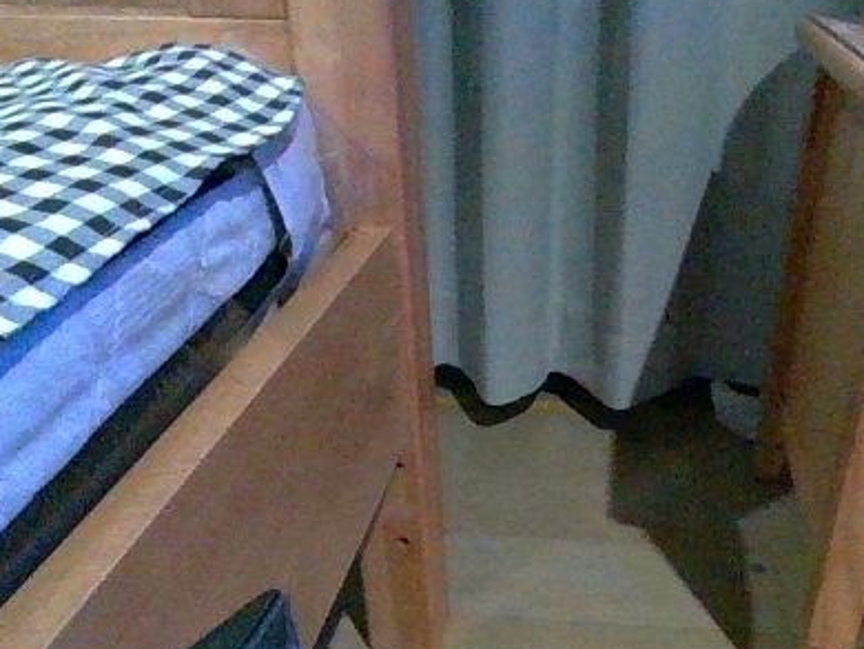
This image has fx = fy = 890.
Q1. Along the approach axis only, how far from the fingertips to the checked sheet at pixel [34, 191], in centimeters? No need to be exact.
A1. ~24 cm.

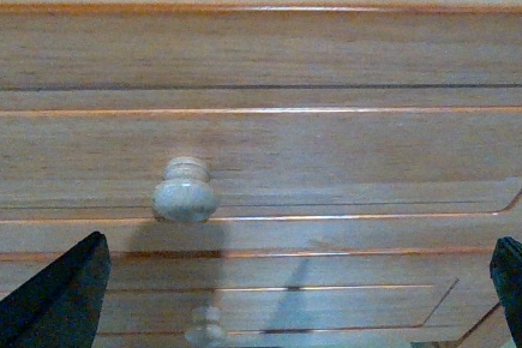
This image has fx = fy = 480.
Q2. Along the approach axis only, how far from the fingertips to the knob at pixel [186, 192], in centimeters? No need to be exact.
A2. ~5 cm.

